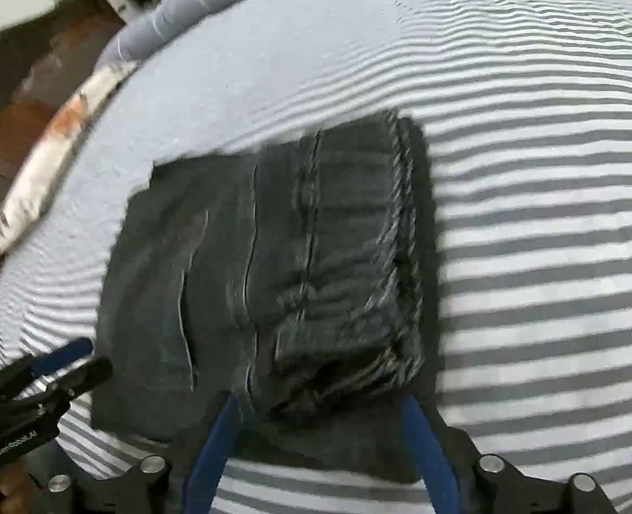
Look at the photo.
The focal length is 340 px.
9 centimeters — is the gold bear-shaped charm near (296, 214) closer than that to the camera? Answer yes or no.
I can't see the gold bear-shaped charm here.
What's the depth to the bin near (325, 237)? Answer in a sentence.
I can't spot any bin.
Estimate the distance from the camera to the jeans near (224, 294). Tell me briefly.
19.4 centimeters, roughly.
